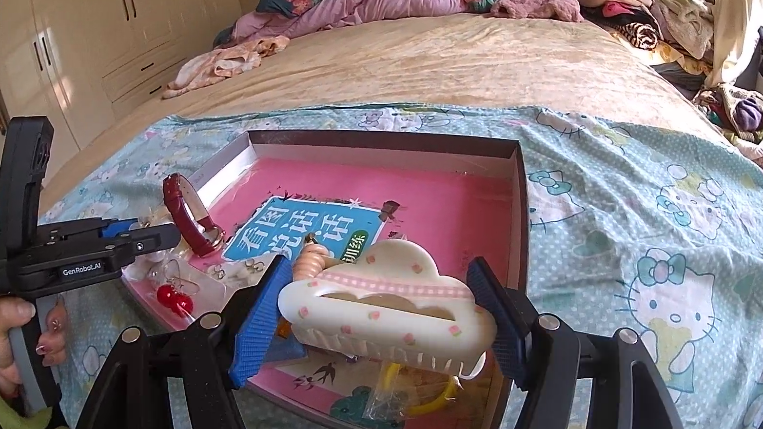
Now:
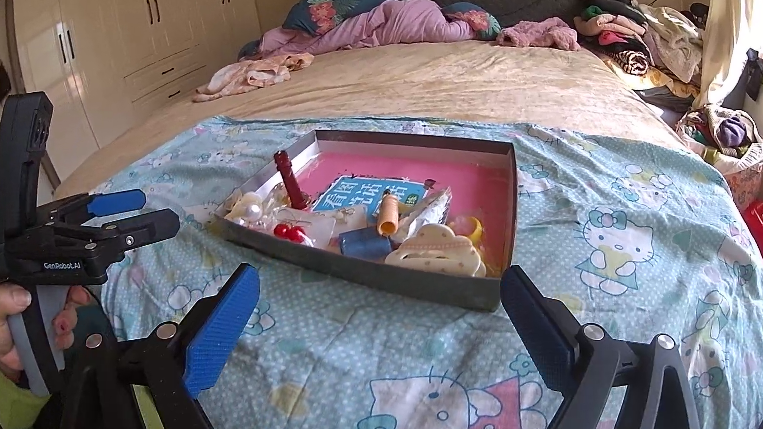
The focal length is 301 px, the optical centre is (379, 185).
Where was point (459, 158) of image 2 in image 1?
[438, 165]
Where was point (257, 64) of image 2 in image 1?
[226, 52]
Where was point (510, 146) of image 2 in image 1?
[515, 145]
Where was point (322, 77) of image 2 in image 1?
[293, 60]
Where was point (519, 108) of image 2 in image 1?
[523, 86]
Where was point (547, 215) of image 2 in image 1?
[574, 267]
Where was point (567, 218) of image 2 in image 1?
[605, 274]
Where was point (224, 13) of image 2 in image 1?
[204, 3]
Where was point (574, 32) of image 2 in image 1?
[576, 2]
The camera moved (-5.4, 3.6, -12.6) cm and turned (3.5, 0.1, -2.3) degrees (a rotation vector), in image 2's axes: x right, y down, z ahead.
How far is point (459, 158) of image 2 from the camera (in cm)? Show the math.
Match in image 1: (438, 165)
Lens distortion: small
Corrected for the turn = (438, 165) rotated by (-3.5, -0.1, 2.3) degrees = (438, 186)
Shift in y = 186 - 158 = 28 px
Pixels from centre = 186 - 185 = 1 px
Depth = (focal length × move down - pixels from centre × move ahead) / shift = (301 × 3.6 - 1 × (-12.6)) / 28 = (1083.6 - (-12.6)) / 28 = 1096.2 / 28 = 39.1 cm
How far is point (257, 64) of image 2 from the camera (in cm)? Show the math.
Match in image 1: (226, 52)
Lens distortion: too large to triangulate
Depth by eye ≈ 111.8 cm
